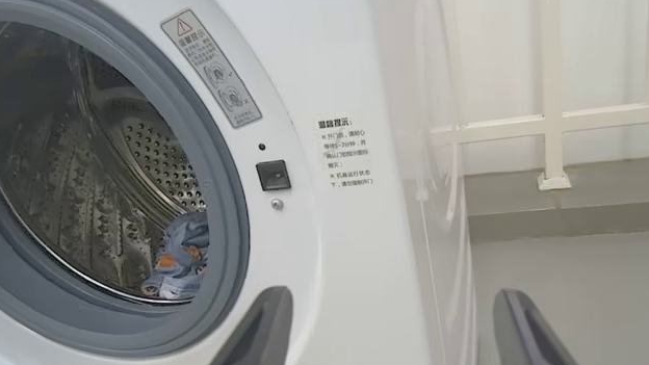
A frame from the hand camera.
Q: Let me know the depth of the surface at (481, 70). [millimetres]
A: Looks like 1221 millimetres.
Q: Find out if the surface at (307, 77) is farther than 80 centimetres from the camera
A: nope
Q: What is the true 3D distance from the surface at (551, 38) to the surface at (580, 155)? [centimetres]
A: Roughly 32.9 centimetres.
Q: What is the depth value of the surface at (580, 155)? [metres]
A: I'd say 1.272 metres.
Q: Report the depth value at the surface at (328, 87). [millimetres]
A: Roughly 330 millimetres from the viewpoint.
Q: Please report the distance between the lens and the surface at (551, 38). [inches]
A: Its depth is about 43.9 inches.
